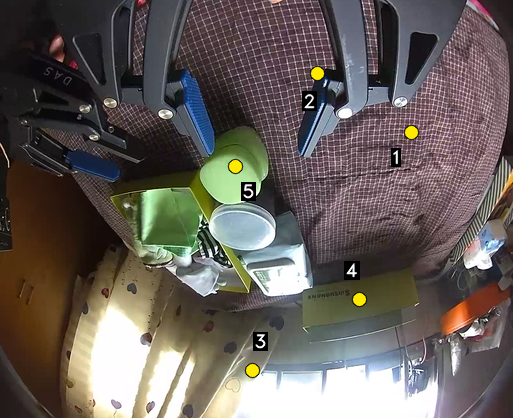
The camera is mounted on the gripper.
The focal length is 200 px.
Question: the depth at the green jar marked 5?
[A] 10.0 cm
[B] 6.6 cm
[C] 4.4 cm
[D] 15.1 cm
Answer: [D]

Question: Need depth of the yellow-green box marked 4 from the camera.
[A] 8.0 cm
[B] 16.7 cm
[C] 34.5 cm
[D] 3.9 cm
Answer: [C]

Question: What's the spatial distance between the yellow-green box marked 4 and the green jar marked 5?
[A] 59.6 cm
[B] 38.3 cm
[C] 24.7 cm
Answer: [B]

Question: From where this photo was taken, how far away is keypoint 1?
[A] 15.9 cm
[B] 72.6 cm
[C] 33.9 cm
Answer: [A]

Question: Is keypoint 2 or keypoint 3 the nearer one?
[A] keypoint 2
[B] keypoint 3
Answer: [A]

